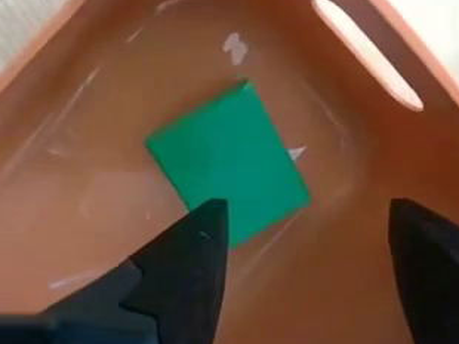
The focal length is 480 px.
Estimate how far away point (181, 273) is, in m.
0.071
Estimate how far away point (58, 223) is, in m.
0.140
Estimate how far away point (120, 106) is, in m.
0.135
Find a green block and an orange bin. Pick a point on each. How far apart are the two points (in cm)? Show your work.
Green block: at (219, 151), depth ≈ 13.6 cm
Orange bin: at (39, 196), depth ≈ 13.7 cm
Difference in the image plane ≈ 5.4 cm
Depth difference = 13.7 − 13.6 = 0.1 cm
Total distance = √(difference in the image plane² + depth difference²) = √(5.4² + 0.1²) = 5.4 cm
